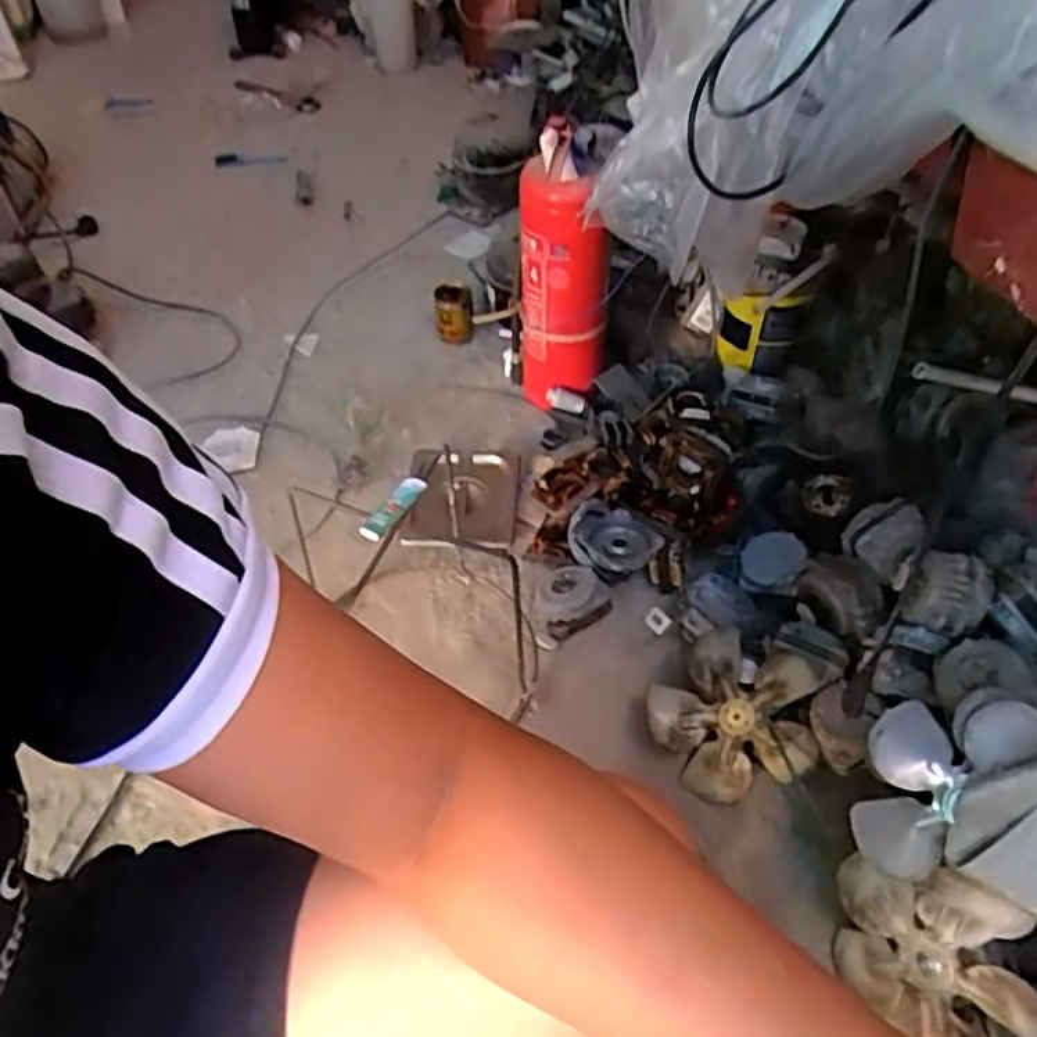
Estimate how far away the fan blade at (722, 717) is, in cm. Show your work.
Endpoints: (648, 689), (818, 689)
Actual size ~ 18.5 cm
Size in pixels = 818 - 648 = 170 px
Focal length ~ 830 px
Depth = focal length * actual size / size in pixels = 830 * 18.5 / 170 = 90.3 cm
